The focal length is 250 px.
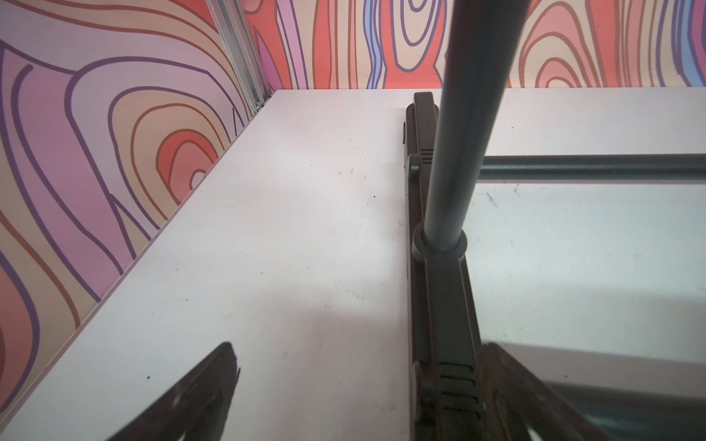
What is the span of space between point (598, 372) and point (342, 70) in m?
0.436

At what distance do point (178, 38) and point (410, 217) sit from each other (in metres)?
0.353

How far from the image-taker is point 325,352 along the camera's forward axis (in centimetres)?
15.8

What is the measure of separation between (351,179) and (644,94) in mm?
381

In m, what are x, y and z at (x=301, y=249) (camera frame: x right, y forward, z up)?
(-0.044, 0.208, -0.026)

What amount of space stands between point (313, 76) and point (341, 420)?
44.0cm

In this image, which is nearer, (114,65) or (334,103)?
(114,65)

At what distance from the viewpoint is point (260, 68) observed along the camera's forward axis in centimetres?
42.0

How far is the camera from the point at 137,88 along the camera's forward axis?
10.46 inches

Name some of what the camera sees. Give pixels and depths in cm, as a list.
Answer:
- table (267, 228): 22.7 cm
- rack (440, 305): 13.4 cm

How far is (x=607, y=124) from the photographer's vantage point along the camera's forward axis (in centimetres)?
27.6

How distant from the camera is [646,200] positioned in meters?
0.205

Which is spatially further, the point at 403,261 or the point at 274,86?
the point at 274,86

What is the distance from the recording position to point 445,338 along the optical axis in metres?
0.124

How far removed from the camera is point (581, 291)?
16.6cm

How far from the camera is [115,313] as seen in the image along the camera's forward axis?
7.43 inches

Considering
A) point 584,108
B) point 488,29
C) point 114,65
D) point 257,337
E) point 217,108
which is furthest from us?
point 217,108

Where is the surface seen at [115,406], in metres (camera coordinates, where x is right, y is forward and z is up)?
(-0.147, 0.152, -0.109)
